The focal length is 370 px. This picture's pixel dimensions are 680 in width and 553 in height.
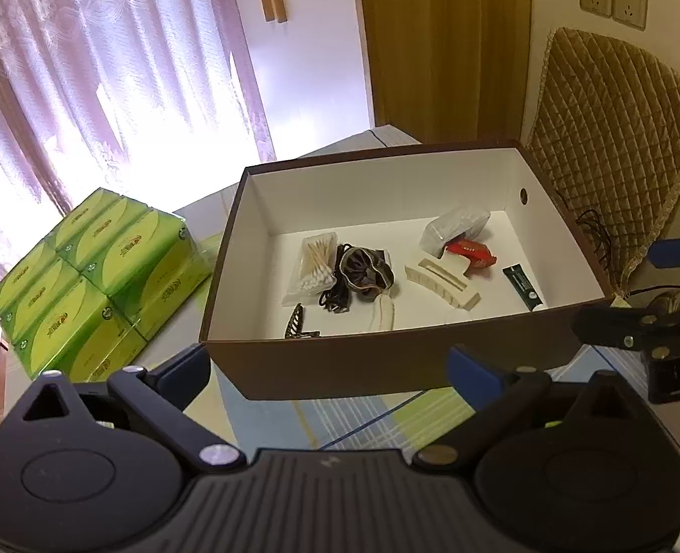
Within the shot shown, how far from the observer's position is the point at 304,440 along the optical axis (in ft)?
1.079

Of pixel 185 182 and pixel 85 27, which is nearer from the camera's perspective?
pixel 85 27

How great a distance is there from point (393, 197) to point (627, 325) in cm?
36.9

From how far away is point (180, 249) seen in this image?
1.369 feet

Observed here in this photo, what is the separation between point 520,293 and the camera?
1.290 ft

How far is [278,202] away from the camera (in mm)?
470

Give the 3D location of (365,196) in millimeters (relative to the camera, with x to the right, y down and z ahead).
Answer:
(33, -101, 466)

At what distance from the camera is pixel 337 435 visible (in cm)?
32.9

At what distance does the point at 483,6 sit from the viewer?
598 millimetres

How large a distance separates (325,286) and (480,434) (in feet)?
1.126

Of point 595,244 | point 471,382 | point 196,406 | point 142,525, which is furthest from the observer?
point 595,244

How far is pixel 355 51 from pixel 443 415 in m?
0.610

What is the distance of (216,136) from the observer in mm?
1352

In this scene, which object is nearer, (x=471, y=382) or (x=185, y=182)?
(x=471, y=382)

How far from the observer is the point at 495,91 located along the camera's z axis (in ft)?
2.552

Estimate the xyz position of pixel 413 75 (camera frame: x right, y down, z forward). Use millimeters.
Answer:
(146, -389, 643)

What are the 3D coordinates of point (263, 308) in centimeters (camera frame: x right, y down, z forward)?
(-8.9, 3.8, 43.1)

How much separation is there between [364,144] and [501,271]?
355 mm

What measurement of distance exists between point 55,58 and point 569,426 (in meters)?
1.457

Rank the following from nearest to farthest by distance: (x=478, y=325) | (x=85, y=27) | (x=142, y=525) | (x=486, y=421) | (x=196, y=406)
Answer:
(x=142, y=525), (x=486, y=421), (x=478, y=325), (x=196, y=406), (x=85, y=27)

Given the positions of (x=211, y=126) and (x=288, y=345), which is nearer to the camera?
(x=288, y=345)

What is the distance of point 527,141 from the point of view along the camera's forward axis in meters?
0.906

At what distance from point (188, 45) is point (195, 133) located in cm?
35.7
